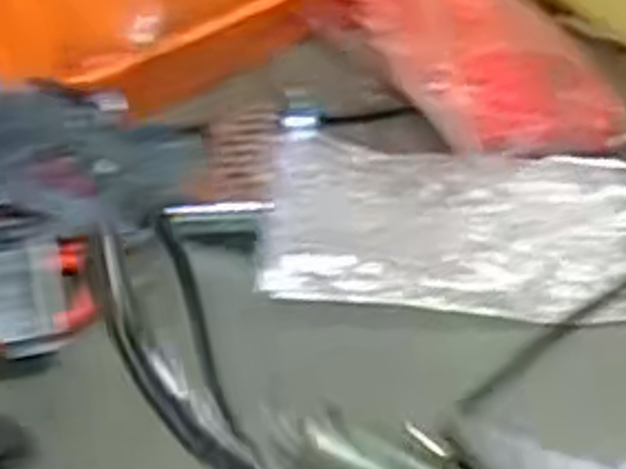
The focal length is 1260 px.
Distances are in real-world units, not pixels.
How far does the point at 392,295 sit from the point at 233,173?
9.3cm

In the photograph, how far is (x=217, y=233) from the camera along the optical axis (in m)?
0.535

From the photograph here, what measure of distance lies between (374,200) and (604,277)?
0.346 feet

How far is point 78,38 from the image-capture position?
575 millimetres

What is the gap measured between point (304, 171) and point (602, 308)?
14.6 centimetres

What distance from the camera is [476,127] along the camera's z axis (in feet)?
1.841

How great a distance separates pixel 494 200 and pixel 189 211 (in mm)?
135

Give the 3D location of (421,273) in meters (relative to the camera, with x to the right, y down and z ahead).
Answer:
(0.045, 0.016, 0.525)

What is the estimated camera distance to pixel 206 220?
0.538 metres

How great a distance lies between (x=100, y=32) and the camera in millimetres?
576

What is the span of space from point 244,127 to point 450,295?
0.137 meters

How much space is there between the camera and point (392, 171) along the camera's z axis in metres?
0.578

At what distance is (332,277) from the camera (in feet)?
1.701

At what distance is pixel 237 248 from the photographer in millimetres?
530

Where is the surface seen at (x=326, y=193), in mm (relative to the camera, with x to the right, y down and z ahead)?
(6, -18, 559)

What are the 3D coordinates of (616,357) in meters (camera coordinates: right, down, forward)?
(0.124, 0.050, 0.513)

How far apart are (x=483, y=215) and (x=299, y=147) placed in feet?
0.308

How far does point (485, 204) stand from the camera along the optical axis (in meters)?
0.559
